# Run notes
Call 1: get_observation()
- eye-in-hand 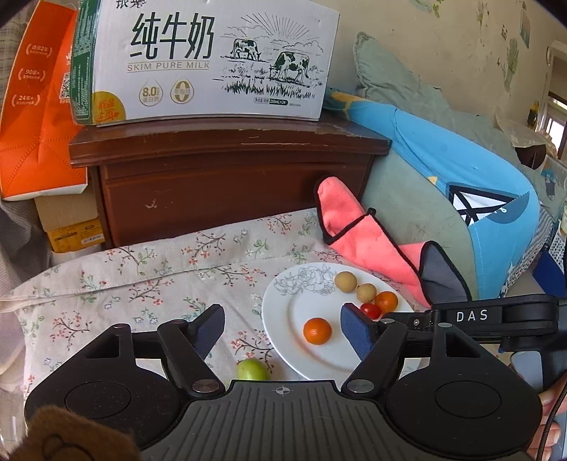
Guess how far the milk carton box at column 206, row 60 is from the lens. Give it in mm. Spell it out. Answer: Two hundred sixty-six millimetres
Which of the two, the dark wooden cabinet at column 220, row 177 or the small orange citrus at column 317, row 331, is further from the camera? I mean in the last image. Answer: The dark wooden cabinet
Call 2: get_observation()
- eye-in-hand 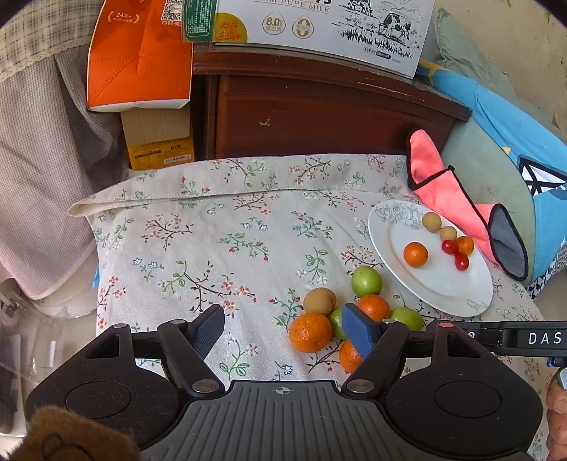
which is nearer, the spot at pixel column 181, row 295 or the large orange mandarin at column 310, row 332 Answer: The large orange mandarin at column 310, row 332
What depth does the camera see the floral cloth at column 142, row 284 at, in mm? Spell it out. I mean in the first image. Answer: Two hundred ninety-eight millimetres
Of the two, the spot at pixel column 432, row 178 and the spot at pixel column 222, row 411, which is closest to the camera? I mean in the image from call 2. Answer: The spot at pixel column 222, row 411
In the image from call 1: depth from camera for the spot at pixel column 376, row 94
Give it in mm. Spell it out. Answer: Five hundred ninety-two millimetres
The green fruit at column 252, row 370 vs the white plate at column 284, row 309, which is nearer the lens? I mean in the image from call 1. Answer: The green fruit
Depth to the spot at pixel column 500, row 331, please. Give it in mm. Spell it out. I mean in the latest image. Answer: One hundred ten millimetres
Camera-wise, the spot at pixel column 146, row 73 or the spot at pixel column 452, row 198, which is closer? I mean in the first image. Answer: The spot at pixel column 146, row 73
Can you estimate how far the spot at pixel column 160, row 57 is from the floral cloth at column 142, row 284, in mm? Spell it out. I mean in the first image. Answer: Two hundred eighty-six millimetres
